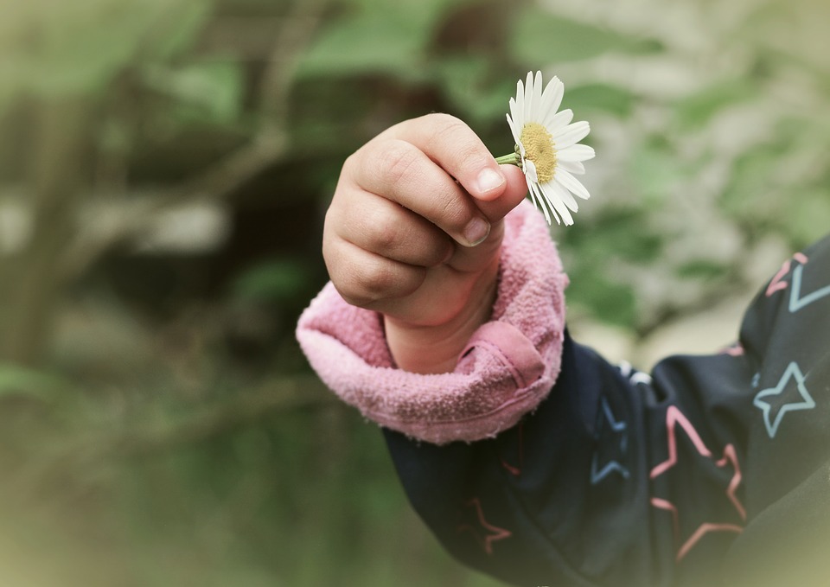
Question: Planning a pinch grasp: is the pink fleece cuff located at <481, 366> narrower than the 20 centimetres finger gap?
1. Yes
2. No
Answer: 1

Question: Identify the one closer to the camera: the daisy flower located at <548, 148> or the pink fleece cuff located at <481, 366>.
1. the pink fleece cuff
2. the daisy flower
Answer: 2

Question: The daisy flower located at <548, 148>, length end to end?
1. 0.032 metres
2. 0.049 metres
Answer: 2

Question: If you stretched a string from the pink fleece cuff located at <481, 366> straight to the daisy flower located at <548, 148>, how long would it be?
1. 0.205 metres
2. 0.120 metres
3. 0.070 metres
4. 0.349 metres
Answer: 2

